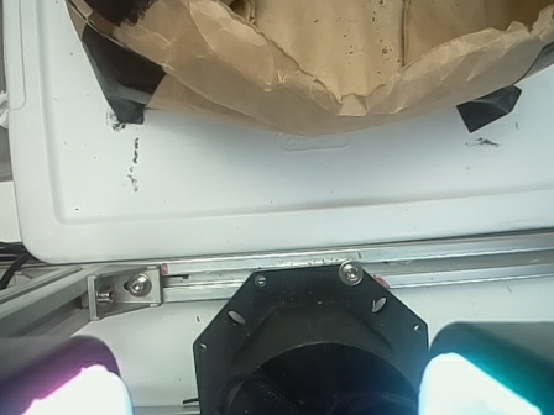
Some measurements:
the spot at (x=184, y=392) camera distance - 27.8 cm
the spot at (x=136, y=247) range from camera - 27.7 cm
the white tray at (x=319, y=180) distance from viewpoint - 28.4 cm
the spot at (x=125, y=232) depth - 27.8 cm
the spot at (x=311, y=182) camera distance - 28.4 cm
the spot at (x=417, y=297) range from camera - 28.0 cm
